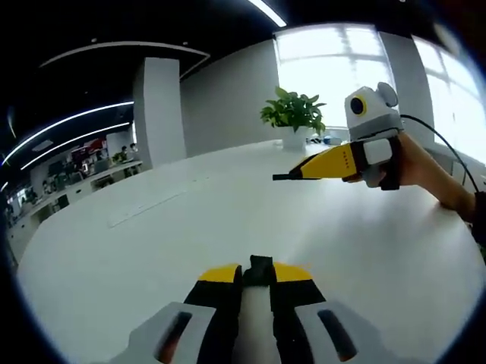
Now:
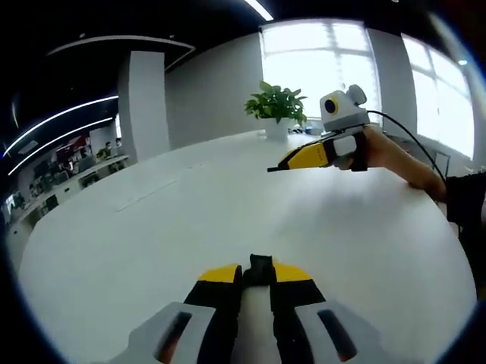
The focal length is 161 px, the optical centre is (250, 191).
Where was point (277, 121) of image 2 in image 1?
[294, 130]
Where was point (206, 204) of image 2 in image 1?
[206, 229]
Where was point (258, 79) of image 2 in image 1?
[274, 85]
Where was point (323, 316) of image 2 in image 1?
on the gripper
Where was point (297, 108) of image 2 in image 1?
[315, 115]
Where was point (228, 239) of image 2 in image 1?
hidden
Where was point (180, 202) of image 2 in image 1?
[176, 223]
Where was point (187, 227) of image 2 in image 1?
[178, 259]
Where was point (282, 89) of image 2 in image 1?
[298, 96]
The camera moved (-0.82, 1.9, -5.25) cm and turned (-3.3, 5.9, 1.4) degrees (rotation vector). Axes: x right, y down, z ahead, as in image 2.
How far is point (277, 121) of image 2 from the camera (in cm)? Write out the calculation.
Match in image 1: (294, 130)
Lens distortion: too large to triangulate
Estimated depth ≈ 81.4 cm
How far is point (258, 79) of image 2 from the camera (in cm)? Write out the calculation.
Match in image 1: (274, 85)
Lens distortion: too large to triangulate
Estimated depth ≈ 198.1 cm
